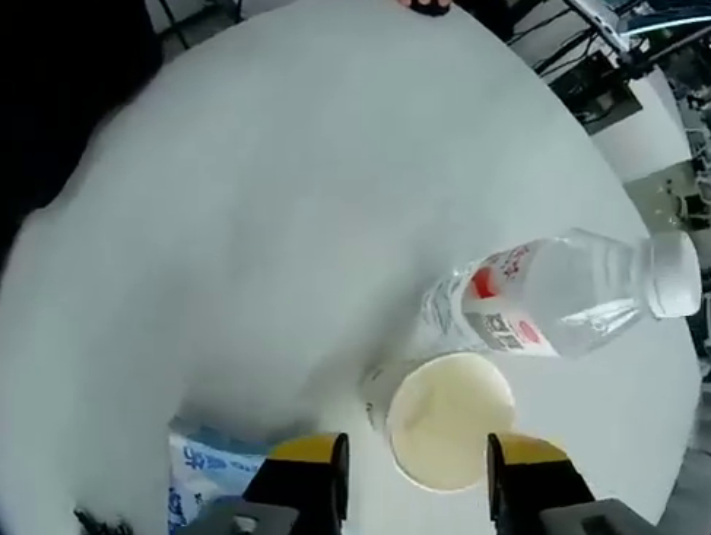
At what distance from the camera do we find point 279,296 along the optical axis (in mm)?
199

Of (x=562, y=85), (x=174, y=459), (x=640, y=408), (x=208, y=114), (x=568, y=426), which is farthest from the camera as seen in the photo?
(x=562, y=85)

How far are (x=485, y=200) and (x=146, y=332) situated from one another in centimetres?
29.5

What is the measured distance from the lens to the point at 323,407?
19.0 centimetres

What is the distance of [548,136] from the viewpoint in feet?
1.059

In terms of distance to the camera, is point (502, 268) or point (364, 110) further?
point (364, 110)

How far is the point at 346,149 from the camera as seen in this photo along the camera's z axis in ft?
0.772

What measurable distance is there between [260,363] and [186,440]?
73 millimetres

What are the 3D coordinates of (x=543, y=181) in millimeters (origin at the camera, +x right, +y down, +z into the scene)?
(210, -105, 297)

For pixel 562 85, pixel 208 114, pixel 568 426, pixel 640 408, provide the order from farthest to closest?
1. pixel 562 85
2. pixel 640 408
3. pixel 568 426
4. pixel 208 114

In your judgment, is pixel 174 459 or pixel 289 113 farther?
pixel 289 113

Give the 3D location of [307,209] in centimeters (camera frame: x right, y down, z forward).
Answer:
(-3.5, -4.1, 21.7)

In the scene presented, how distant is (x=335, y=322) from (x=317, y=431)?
7.6cm

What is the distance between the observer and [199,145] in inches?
8.05

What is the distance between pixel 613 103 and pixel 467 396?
1.940m

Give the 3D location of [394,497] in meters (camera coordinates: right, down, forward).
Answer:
(0.022, 0.172, 0.183)

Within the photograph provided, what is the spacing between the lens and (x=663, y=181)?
82.37 inches

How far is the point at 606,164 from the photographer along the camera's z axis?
0.367 m

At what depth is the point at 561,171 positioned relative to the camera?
314 millimetres

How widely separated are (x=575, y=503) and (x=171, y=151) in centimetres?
29.4

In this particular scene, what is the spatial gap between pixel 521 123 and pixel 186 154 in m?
0.359

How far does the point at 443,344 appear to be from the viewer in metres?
0.218

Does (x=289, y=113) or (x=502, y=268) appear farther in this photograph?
(x=289, y=113)
